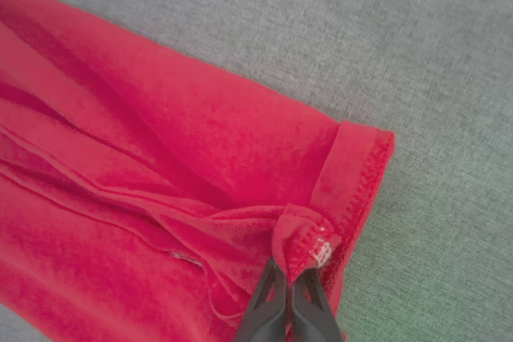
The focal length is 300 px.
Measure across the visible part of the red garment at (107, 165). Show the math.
True size ≈ 13.3 cm
Edges: (42, 332), (156, 44)
Size in pixels = √((156 - 42)² + (332 - 44)²) = 310 px
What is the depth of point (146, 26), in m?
0.124
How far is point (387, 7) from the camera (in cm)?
11.2
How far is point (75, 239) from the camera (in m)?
0.124
